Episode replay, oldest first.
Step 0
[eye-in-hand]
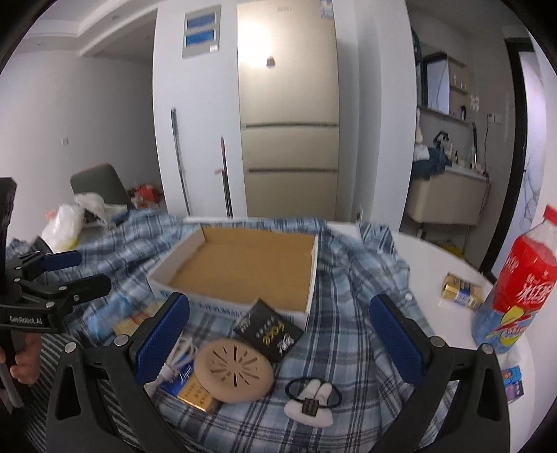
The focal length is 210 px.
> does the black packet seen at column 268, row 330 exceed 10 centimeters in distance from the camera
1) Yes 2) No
1
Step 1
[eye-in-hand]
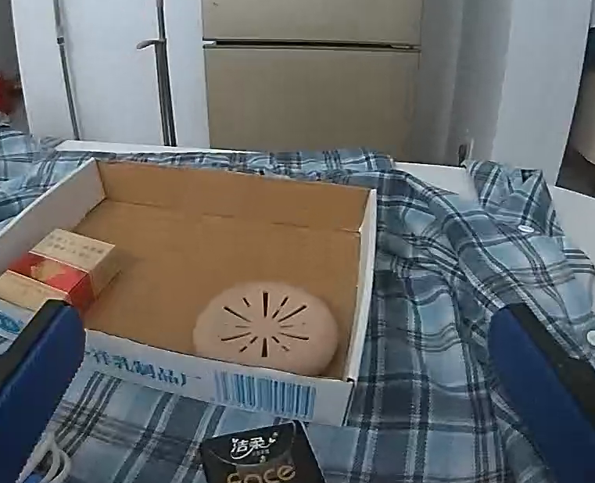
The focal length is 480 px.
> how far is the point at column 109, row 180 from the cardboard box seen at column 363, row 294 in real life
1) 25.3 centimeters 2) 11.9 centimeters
1
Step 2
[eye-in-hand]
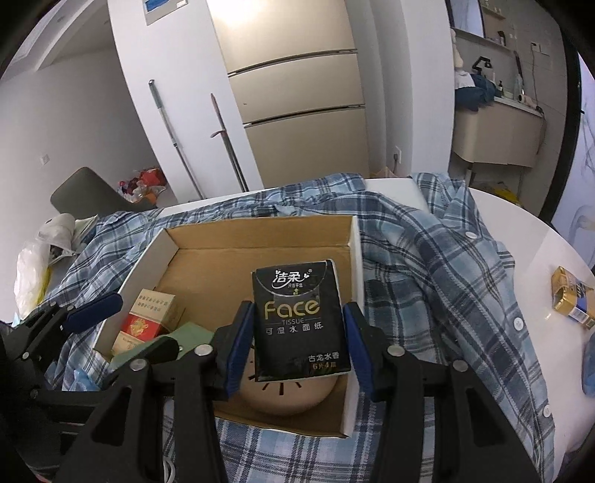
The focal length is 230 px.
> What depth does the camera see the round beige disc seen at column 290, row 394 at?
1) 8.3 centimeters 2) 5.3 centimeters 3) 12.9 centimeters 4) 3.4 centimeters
3
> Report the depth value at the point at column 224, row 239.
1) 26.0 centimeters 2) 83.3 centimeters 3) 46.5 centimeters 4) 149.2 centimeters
1
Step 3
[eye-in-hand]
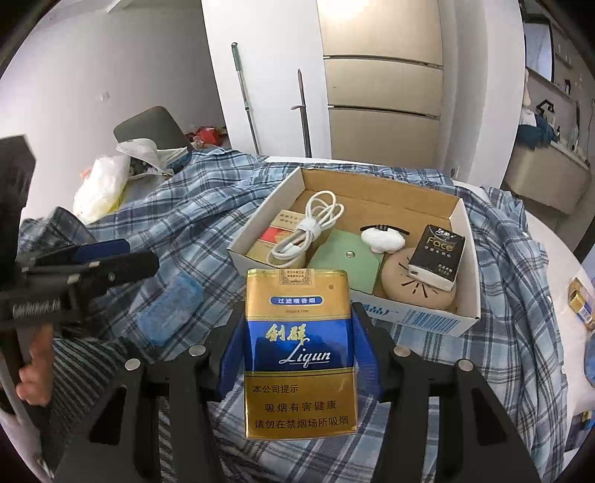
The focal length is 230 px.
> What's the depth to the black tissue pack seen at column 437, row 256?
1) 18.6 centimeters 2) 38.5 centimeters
1
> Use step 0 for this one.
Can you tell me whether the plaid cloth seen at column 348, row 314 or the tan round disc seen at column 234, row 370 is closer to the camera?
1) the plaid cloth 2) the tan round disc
2
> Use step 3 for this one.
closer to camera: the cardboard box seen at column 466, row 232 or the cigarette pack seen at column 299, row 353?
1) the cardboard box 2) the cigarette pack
2
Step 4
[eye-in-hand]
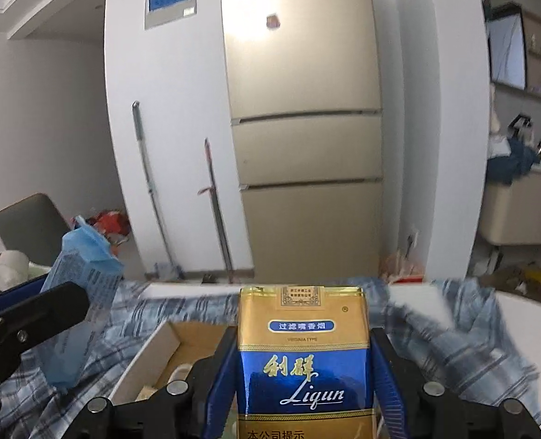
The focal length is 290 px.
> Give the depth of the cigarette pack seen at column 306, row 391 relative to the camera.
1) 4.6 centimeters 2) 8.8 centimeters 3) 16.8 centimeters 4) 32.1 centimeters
2
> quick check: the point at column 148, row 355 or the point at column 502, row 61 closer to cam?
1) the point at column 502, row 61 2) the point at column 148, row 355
2
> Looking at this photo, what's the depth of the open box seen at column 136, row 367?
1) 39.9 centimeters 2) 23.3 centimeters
2
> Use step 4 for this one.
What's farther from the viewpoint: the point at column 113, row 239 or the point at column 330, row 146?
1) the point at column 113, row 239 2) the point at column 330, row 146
1
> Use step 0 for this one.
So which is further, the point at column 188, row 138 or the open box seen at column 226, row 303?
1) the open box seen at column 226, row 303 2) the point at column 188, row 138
2
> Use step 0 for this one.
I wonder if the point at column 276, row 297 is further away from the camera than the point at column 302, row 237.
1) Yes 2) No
2
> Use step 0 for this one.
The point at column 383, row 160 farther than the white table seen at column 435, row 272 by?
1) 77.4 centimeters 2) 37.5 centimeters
1
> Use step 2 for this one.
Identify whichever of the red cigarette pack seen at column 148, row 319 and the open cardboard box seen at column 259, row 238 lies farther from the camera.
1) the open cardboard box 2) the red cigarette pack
1
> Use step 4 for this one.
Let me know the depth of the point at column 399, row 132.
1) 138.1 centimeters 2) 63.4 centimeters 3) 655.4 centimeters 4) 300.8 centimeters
1
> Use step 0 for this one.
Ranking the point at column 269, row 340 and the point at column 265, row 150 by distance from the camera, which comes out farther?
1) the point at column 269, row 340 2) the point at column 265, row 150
2
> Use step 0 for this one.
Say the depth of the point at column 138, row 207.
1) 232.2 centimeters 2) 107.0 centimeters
1
